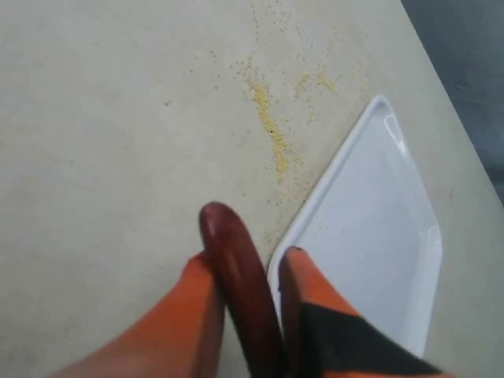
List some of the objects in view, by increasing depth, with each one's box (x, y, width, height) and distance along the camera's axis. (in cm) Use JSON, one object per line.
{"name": "yellow crumbs", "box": [249, 81, 41, 102], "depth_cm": 23.9}
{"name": "yellow crumbs", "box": [295, 73, 16, 26], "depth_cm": 28.2}
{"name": "yellow crumbs", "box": [317, 72, 18, 21], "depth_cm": 30.2}
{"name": "white tray", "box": [268, 96, 175, 260], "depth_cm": 31.8}

